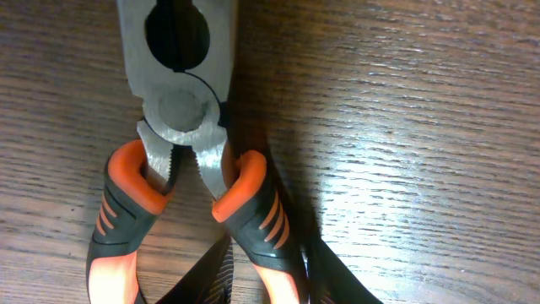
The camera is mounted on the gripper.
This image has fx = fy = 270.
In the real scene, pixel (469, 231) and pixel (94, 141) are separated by 12 cm, point to point.
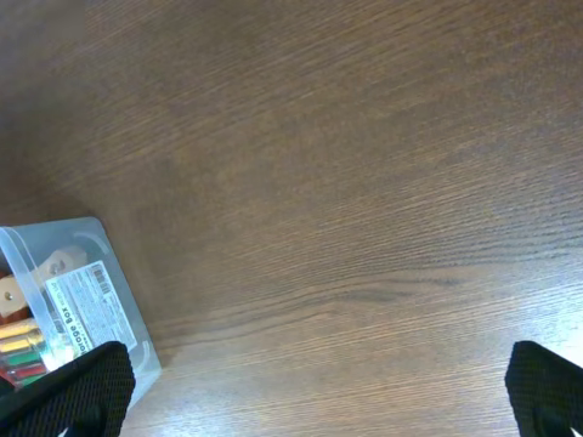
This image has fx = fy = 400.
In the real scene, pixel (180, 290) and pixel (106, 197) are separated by 11 cm, point to point.
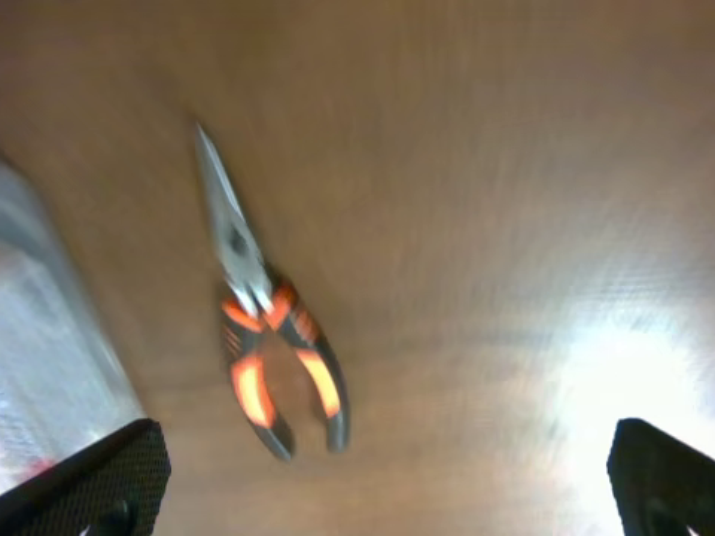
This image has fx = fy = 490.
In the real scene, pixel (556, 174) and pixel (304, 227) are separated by 12 cm, point to point.
